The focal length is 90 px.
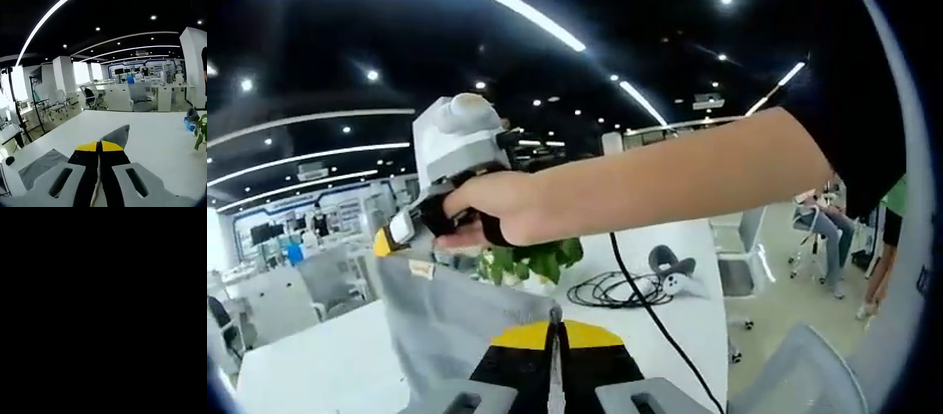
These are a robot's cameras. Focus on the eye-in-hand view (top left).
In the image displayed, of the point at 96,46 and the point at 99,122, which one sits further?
the point at 96,46

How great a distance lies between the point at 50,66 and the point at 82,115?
4.796 meters

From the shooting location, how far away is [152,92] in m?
2.244

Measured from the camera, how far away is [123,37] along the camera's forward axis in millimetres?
2955

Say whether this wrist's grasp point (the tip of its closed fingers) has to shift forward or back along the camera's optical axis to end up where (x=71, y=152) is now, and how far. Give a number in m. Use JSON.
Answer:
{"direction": "forward", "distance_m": 0.346}

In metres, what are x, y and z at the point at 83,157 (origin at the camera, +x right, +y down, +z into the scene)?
(-0.018, 0.049, 0.071)

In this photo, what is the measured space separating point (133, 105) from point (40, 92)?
4314 millimetres

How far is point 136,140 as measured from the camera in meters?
0.514

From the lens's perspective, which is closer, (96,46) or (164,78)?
(164,78)

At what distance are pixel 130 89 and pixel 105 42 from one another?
2.764 m

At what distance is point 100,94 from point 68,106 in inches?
78.07

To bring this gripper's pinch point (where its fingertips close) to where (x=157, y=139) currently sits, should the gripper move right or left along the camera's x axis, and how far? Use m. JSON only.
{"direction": "right", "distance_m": 0.336}

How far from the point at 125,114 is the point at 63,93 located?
2.896 metres

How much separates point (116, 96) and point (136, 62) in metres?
3.811

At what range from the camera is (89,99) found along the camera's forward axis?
2.543 metres

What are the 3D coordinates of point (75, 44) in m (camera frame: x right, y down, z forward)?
(-1.186, -2.579, 3.226)

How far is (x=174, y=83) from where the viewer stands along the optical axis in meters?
2.140

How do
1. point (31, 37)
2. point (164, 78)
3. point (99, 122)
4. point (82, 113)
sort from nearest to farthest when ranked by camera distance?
point (99, 122) < point (82, 113) < point (31, 37) < point (164, 78)

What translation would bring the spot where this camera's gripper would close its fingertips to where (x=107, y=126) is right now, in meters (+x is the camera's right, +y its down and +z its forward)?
(0.037, 0.137, 0.616)

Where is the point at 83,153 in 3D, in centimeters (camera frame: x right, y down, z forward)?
(-1.8, 4.9, 7.8)

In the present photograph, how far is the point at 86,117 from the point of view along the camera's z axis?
969mm

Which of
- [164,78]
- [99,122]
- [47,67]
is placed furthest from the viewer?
[47,67]

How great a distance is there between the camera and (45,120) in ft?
9.250

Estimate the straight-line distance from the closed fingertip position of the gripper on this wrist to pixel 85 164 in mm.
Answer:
69

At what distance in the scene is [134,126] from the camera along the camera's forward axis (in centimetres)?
66.8

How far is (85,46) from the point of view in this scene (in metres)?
3.685

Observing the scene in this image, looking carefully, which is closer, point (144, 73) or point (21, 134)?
point (21, 134)
